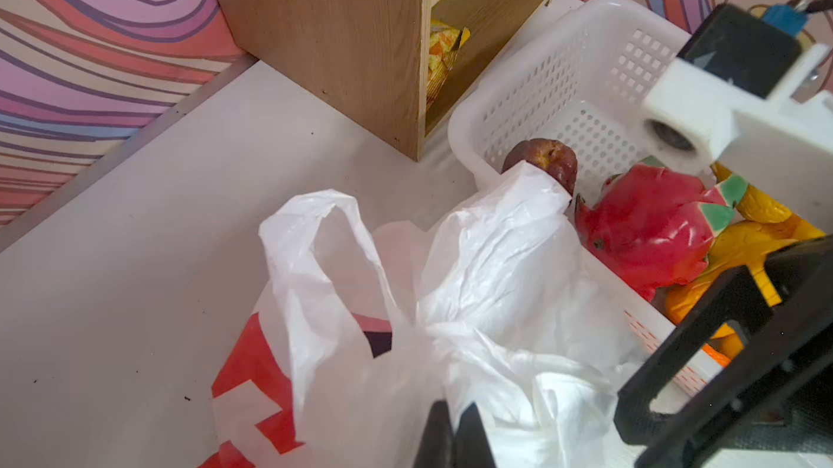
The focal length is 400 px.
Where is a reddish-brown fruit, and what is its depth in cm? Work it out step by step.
Pixel: (544, 153)
Opposite edges: (511, 149), (577, 171)
Span in the image = sqrt((577 - 511)^2 + (171 - 149)^2) = 70 px
Real span: about 5.6 cm
Depth = focal length * real span / span in the image = 400 * 5.6 / 70 = 32.0 cm
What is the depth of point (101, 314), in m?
0.318
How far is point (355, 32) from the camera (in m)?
0.326
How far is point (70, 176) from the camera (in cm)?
38.7
